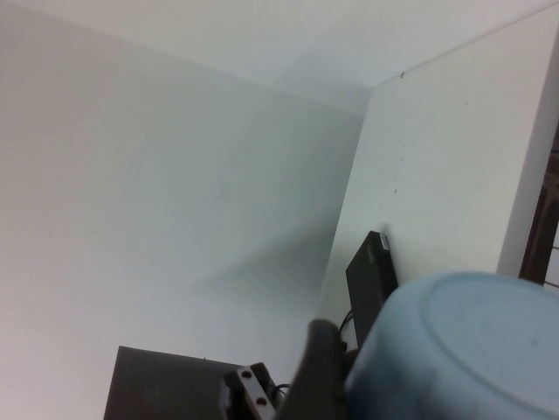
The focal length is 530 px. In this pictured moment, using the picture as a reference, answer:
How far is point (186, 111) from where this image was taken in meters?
1.091

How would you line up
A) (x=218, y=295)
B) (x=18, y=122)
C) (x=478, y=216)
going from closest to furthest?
(x=478, y=216) → (x=18, y=122) → (x=218, y=295)

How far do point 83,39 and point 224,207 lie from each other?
1.409 ft

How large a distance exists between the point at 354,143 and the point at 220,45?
409 mm

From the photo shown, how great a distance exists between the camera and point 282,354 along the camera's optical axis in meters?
1.257

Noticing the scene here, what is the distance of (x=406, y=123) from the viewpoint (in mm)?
911

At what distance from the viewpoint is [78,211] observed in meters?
1.057

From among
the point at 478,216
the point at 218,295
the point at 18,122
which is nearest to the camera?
the point at 478,216

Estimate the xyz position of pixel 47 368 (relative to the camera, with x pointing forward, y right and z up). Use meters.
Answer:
(1.090, -0.460, -0.313)

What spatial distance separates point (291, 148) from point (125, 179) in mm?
365

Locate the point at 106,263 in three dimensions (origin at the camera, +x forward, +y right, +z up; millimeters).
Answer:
(1093, -341, -98)

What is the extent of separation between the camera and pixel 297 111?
116.4 cm

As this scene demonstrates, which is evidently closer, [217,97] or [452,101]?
[452,101]

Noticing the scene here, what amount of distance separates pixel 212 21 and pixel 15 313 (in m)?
0.680

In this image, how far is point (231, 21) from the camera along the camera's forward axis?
0.865 m

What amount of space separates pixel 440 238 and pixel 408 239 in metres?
0.091

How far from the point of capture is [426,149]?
0.826 meters

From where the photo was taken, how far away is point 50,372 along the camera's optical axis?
1.092 m

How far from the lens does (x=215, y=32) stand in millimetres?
918

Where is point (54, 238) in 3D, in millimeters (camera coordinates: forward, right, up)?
(1050, -430, -44)

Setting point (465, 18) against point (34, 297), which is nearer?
point (465, 18)

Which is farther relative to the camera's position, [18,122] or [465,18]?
[18,122]

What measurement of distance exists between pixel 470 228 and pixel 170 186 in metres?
0.643
